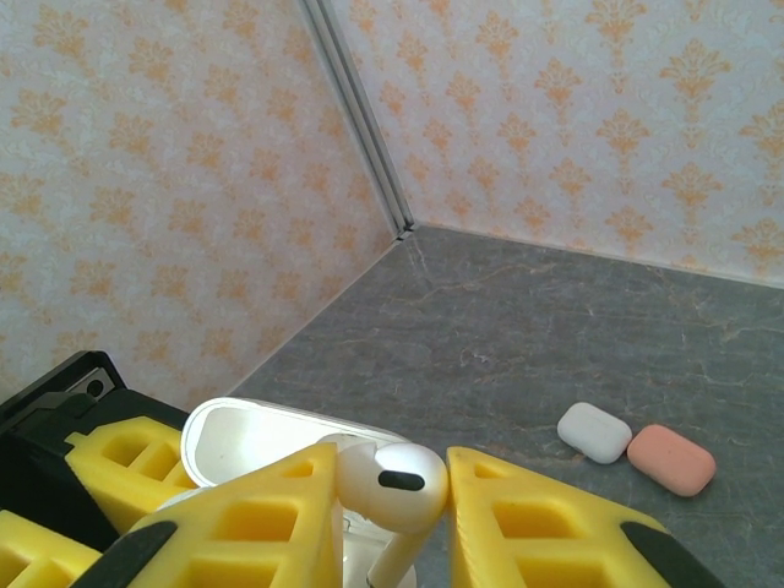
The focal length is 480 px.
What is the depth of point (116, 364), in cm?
65.0
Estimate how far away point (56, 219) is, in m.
0.57
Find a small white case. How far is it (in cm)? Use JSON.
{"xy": [597, 434], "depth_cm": 42.3}
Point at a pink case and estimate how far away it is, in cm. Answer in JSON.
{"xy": [676, 462], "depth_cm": 38.0}
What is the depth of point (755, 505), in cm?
35.7
